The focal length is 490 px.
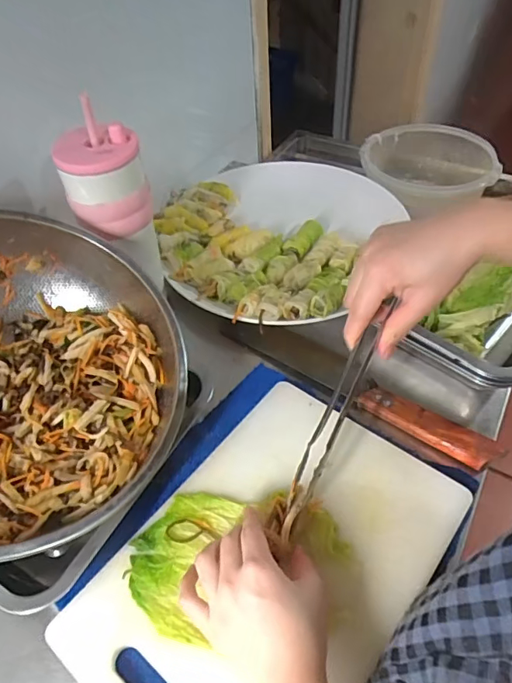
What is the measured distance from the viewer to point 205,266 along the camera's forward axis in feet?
2.034

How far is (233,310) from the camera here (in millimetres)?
583

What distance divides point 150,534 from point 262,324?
0.834 ft

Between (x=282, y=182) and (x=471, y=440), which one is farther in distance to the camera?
(x=282, y=182)

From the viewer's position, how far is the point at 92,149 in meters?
0.469

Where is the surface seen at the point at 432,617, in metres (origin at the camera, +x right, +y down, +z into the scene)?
(0.103, 0.161, 0.286)

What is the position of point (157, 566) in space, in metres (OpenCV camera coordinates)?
(-0.082, 0.188, 0.408)

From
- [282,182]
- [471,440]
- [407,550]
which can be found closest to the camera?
[407,550]

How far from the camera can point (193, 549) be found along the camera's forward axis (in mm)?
418

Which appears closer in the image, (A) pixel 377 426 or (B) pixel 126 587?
(B) pixel 126 587

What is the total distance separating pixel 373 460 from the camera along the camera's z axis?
467 mm

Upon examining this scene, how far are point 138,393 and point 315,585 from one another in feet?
0.774

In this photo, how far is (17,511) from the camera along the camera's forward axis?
1.324 ft

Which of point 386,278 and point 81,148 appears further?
point 81,148

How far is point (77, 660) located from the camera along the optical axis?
0.366 meters

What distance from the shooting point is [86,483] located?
0.430 metres

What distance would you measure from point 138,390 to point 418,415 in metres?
0.278

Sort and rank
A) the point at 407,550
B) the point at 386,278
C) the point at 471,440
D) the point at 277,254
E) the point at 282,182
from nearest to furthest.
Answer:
the point at 386,278, the point at 407,550, the point at 471,440, the point at 277,254, the point at 282,182

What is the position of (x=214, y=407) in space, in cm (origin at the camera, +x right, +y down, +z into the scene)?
(-4.4, 7.1, 52.4)

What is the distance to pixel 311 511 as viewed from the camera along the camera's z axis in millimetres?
436

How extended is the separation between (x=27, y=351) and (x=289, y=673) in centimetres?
37.9

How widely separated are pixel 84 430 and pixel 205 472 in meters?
0.119

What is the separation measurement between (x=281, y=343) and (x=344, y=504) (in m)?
0.202
